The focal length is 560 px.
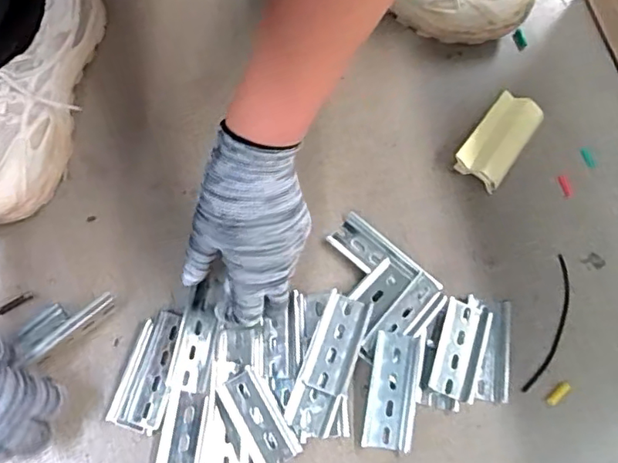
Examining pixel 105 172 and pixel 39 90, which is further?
pixel 105 172

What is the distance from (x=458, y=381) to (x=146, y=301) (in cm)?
25.6

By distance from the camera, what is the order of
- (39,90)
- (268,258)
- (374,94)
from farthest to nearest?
(374,94) → (39,90) → (268,258)

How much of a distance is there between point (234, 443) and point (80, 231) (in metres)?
0.22

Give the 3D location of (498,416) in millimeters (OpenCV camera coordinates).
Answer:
(144, 141, 457)

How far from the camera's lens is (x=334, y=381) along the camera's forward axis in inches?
16.99

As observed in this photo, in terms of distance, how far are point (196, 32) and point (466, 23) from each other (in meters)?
0.27

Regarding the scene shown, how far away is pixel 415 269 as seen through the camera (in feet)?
1.58

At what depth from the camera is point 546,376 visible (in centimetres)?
47.4

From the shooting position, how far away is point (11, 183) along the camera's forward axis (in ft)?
1.43

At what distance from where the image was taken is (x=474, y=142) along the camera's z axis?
51.9 cm

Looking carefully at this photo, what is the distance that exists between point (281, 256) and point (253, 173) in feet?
0.21

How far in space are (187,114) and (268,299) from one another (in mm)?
214

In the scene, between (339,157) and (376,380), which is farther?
(339,157)

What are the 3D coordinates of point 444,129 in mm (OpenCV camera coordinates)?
(127, -99, 546)

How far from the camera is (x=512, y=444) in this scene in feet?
1.48

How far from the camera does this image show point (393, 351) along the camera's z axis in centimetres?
45.4

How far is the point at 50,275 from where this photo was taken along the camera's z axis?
1.484ft

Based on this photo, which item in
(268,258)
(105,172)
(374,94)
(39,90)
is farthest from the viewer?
(374,94)

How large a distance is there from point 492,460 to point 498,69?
36.1cm

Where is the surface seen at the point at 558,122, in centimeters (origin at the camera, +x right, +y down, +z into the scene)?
(23.7, -10.7, 56.2)

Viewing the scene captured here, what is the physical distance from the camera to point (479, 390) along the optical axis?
46.1cm

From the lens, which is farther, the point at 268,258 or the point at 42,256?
the point at 42,256
